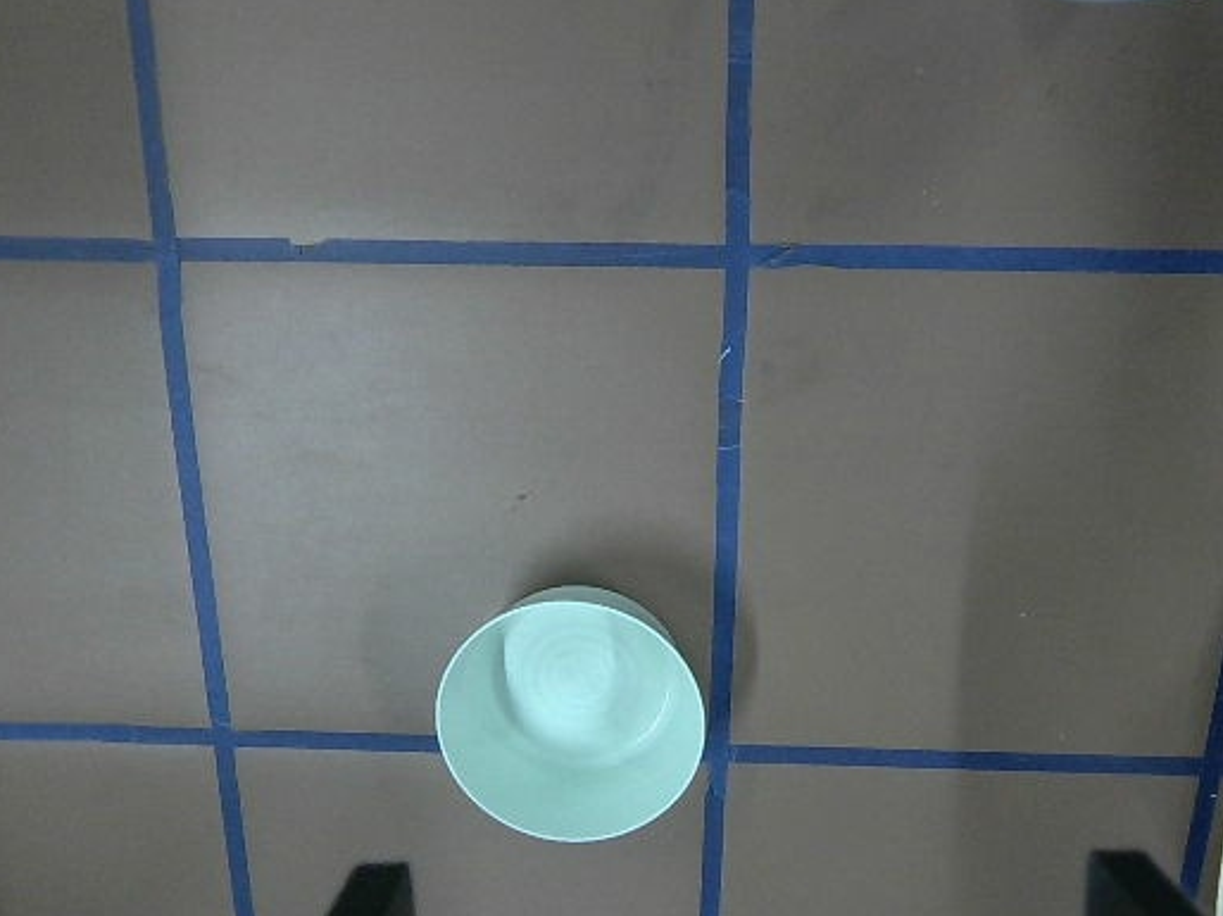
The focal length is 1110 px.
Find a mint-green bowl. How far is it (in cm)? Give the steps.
Position in the image: (569, 707)
Endpoints: (462, 786), (680, 655)
Size in the image = √((680 − 462)² + (786 − 655)²) = 254 px
Real size ≈ 11.5 cm
Distance from the camera = focal length × real size / size in the image = 1110 × 11.5 / 254 = 50.3 cm
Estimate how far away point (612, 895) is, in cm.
56.4
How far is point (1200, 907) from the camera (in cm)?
54.9
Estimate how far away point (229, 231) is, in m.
0.468
